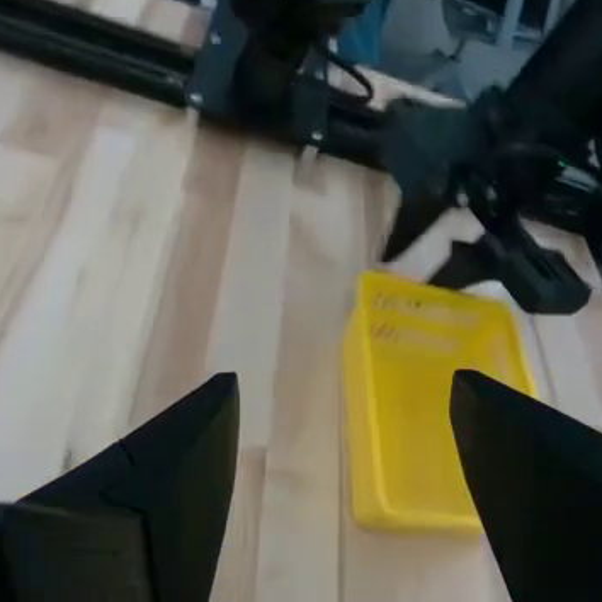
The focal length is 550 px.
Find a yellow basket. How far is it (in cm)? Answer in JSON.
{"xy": [425, 398], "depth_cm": 37.2}
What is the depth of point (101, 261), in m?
0.35
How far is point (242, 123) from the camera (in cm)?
46.3
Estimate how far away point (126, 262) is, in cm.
36.0
